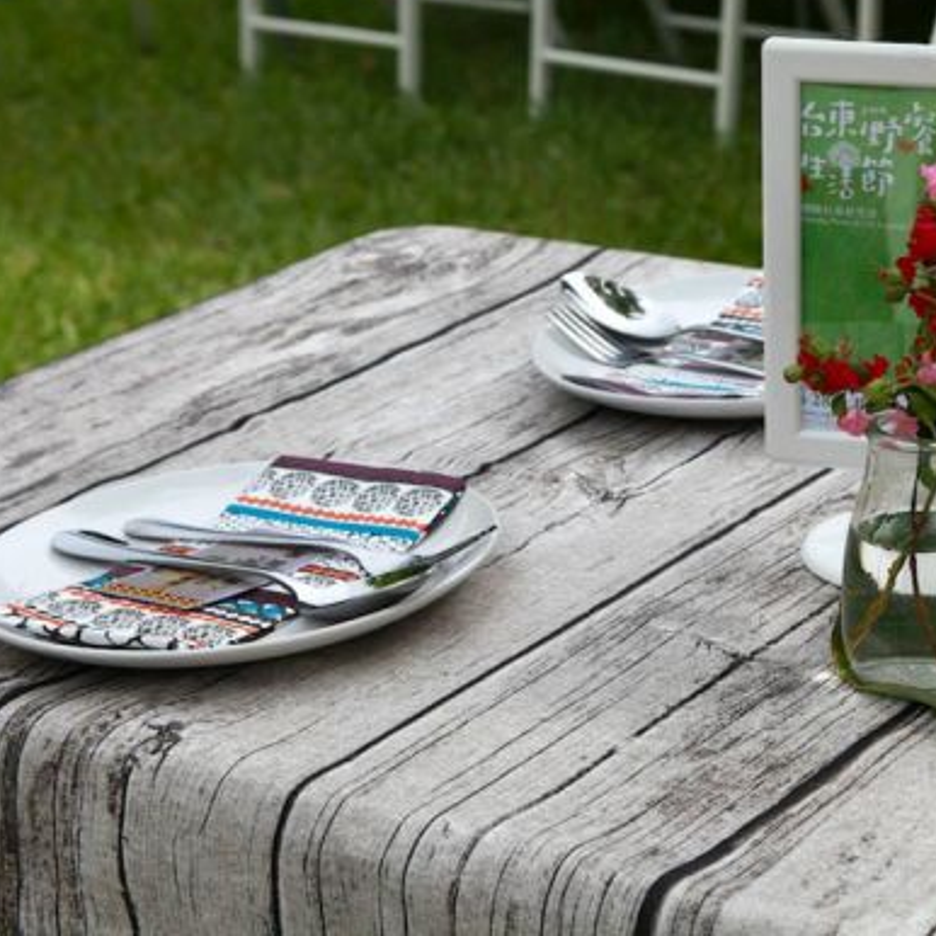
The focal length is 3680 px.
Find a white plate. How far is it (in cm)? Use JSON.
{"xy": [200, 505], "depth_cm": 181.2}
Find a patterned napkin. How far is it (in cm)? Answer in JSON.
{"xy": [246, 602], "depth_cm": 168.0}
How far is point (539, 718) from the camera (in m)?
1.604
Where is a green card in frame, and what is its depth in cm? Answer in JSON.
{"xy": [874, 204], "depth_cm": 174.6}
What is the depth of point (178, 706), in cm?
161.9
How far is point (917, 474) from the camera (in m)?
1.584
